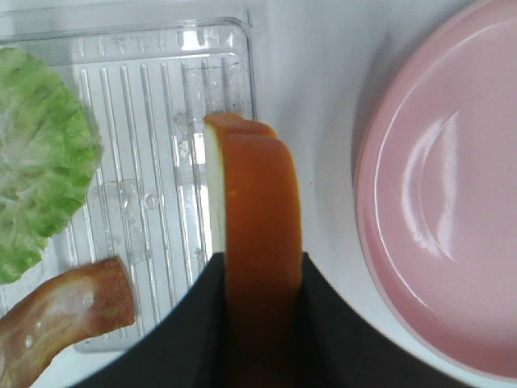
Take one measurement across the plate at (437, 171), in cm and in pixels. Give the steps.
Real size ≈ 16.9 cm
Opposite edges: (436, 31), (436, 351)
Apparent size = 351 - 31 = 320 px
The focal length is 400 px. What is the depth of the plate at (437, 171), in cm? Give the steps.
Depth = focal length × real size / apparent size = 400 × 16.9 / 320 = 21.1 cm
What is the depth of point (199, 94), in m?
0.222
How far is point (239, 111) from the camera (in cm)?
22.3
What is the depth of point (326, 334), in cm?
7.6
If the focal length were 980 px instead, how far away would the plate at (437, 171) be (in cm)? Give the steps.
Depth = focal length × real size / apparent size = 980 × 16.9 / 320 = 51.8 cm
